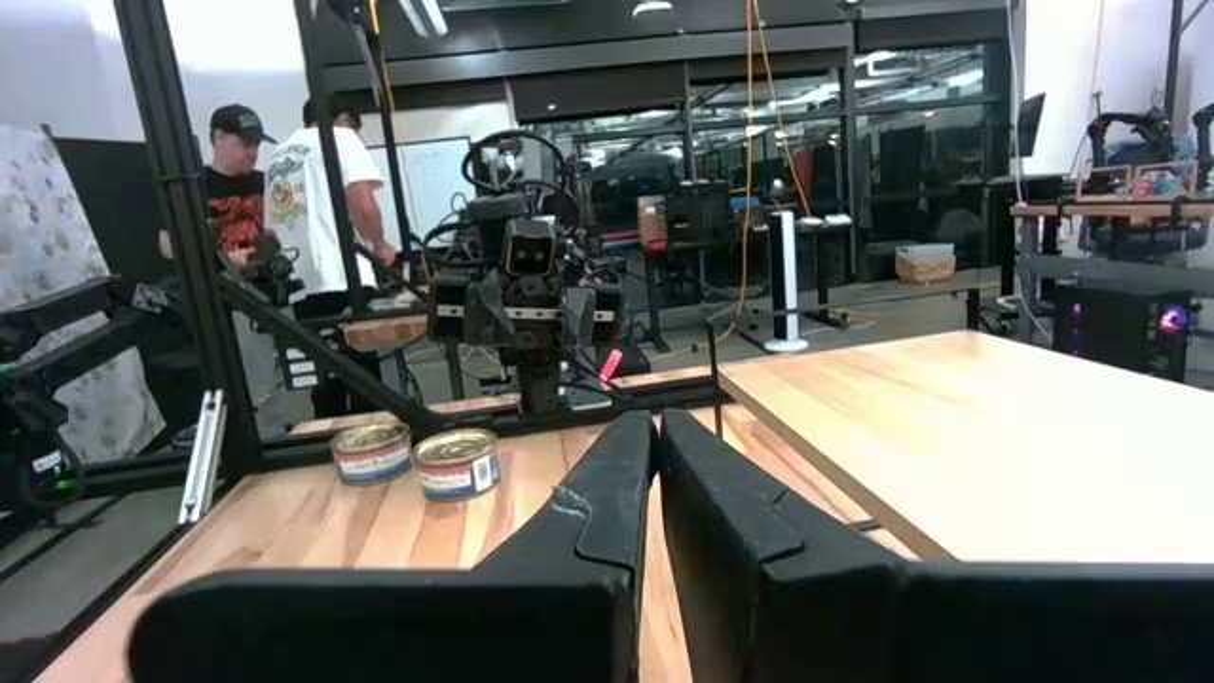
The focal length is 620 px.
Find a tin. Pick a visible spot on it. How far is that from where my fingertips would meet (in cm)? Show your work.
Where the fingertips would meet: at (663, 446), depth ~ 10.9 cm
Tin: at (458, 454), depth ~ 60.9 cm
Forward = object depth - fingertip depth = 60.9 - 10.9 = 50.0 cm
Right of the fingertips ~ -15.4 cm
Down from the fingertips ~ 9.3 cm
Distance = sqrt(forward**2 + right**2 + down**2) = sqrt(50.0**2 + (-15.4)**2 + 9.3**2) = 53.1 cm
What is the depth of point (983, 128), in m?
3.605
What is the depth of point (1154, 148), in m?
2.450
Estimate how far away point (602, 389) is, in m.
0.809
